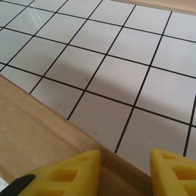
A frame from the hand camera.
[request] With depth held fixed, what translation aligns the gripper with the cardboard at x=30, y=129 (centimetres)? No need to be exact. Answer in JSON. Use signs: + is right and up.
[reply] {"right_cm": -7, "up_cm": 0}
